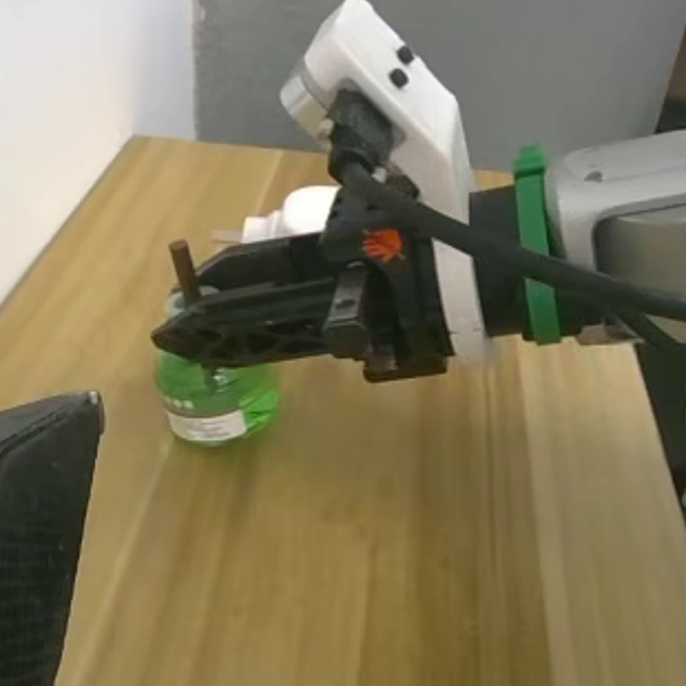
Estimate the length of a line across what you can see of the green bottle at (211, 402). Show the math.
Actual size ≈ 4.4 cm
Opposite edges: (163, 396), (275, 411)
Apparent size = √((275 − 163)² + (411 − 396)²) = 113 px
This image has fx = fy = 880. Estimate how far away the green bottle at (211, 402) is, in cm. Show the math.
Depth = focal length × actual size / apparent size = 880 × 4.4 / 113 = 34.3 cm
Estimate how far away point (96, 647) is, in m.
0.267
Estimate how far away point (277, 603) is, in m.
0.282
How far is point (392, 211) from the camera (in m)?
0.226
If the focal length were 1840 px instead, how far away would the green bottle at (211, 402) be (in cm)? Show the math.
Depth = focal length × actual size / apparent size = 1840 × 4.4 / 113 = 71.6 cm
